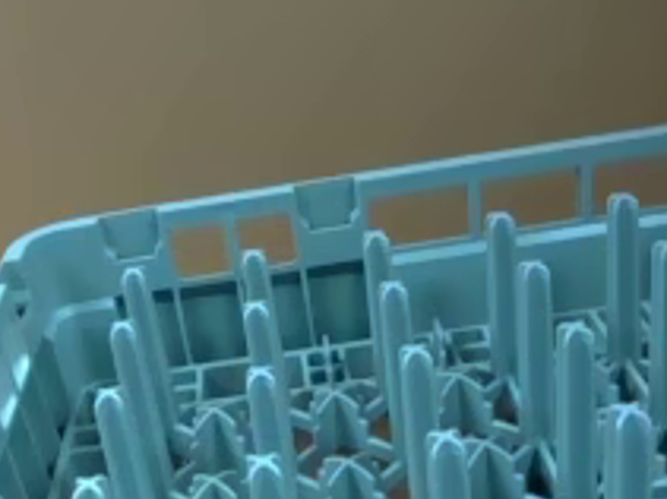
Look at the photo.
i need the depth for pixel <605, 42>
23.3 inches.

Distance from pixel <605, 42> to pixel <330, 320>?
8.9 inches.

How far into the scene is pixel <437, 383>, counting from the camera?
17.4 inches.

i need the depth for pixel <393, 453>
16.6 inches.

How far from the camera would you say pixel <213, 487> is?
15.2 inches.

